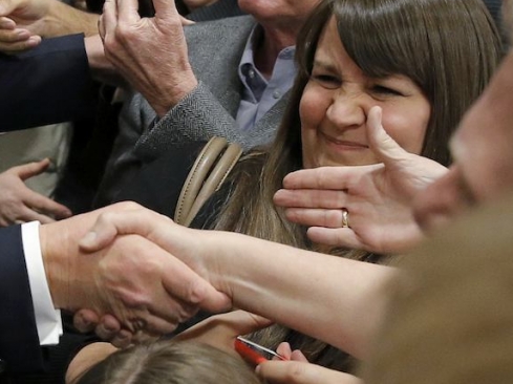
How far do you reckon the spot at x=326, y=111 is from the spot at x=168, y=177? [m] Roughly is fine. Approximately 0.2 m.
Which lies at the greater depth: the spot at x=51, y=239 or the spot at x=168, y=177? The spot at x=168, y=177.
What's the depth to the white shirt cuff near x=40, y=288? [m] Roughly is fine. Approximately 1.4 m.
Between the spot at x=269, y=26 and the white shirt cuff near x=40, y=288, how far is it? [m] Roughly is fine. Approximately 0.5 m.
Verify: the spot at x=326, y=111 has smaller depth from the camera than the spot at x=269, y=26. Yes.
